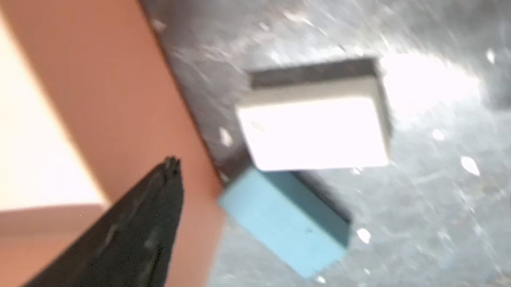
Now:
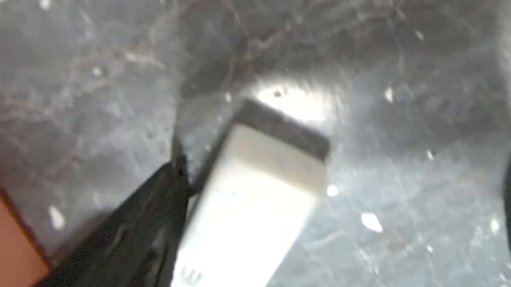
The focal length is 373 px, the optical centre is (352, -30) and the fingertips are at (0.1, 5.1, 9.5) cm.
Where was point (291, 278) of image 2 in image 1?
[398, 207]
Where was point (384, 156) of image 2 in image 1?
[483, 109]
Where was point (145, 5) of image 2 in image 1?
out of view
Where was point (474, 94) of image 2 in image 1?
out of view
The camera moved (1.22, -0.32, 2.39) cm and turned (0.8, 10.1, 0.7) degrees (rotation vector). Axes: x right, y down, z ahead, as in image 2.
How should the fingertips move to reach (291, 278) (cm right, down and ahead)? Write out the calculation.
Match in image 1: (398, 207)
Lens distortion: small
Without the rotation = (398, 207) rotated by (-0.8, -10.1, -0.7) degrees = (335, 213)
Parallax in y = 213 - 278 = -65 px
Pixels from centre = 213 - (-30) = 243 px
Depth = (focal length × move down - pixels from centre × move ahead) / parallax = (373 × (-0.32) - 243 × 2.39) / (-65) = (-119.36 - 580.77) / (-65) = -700.13 / (-65) = 10.8 cm
Right of the camera ≈ -1.8 cm
Down from the camera ≈ 8.4 cm
Offset = (right, down, depth) - fingertips = (-1.8, 8.4, 10.8) - (0.1, 5.1, 9.5) = (-1.9, 3.3, 1.3) cm
Between the fingers? no
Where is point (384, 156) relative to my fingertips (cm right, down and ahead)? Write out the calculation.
Match in image 1: (483, 109)
Lens distortion: small
Without the rotation = (483, 109) rotated by (-0.8, -10.1, -0.7) degrees = (415, 107)
Parallax in y = 107 - 156 = -49 px
Pixels from centre = 107 - (-30) = 137 px
Depth = (focal length × move down - pixels from centre × move ahead) / parallax = (373 × (-0.32) - 137 × 2.39) / (-49) = (-119.36 - 327.43) / (-49) = -446.79 / (-49) = 9.1 cm
Right of the camera ≈ 0.8 cm
Down from the camera ≈ 4.2 cm
Offset = (right, down, depth) - fingertips = (0.8, 4.2, 9.1) - (0.1, 5.1, 9.5) = (0.7, -0.9, -0.4) cm
Between the fingers? yes
